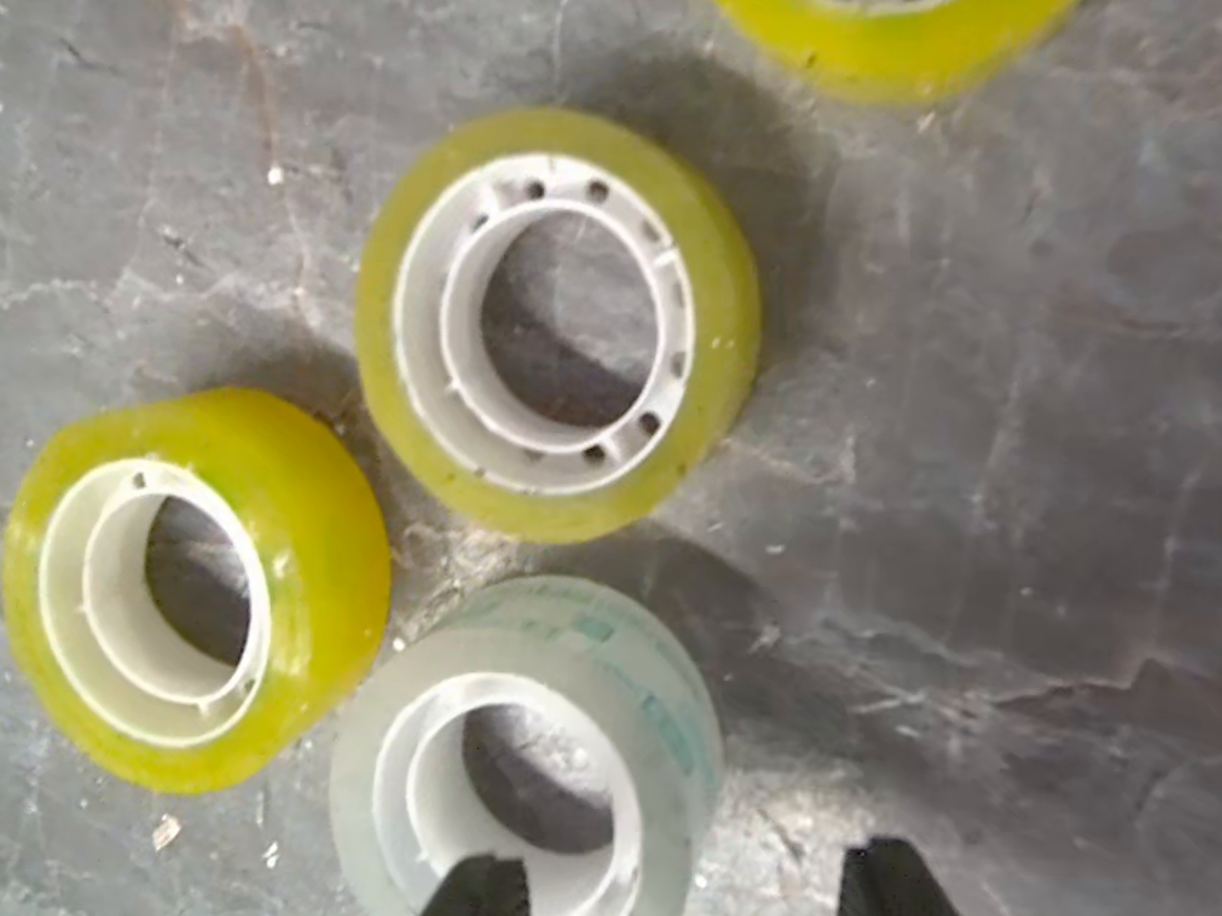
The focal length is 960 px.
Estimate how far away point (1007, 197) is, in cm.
11.0
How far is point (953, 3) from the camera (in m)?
0.093
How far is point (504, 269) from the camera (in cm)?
12.5
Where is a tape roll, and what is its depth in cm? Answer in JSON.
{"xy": [177, 715], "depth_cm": 12.8}
